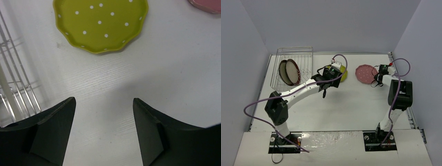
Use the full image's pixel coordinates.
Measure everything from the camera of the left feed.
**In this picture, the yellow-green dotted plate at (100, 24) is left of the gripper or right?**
Left.

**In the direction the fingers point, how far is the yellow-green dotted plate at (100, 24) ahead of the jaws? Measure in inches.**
7.9 inches.

